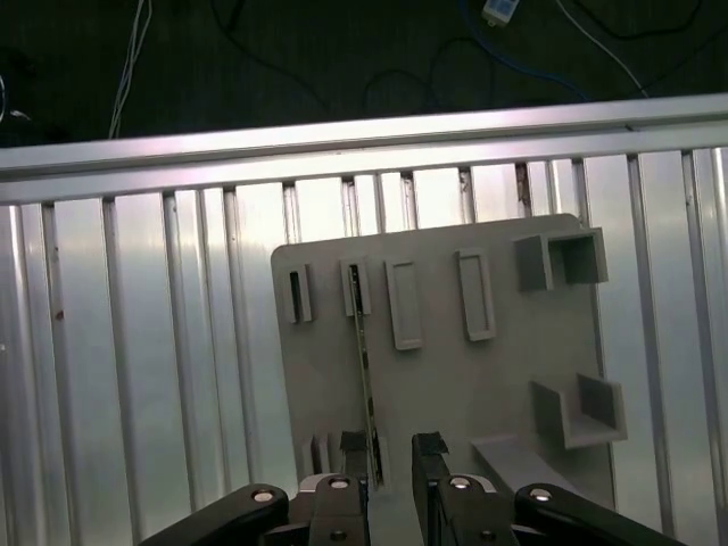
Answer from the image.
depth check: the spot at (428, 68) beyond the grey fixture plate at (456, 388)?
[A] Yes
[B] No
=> A
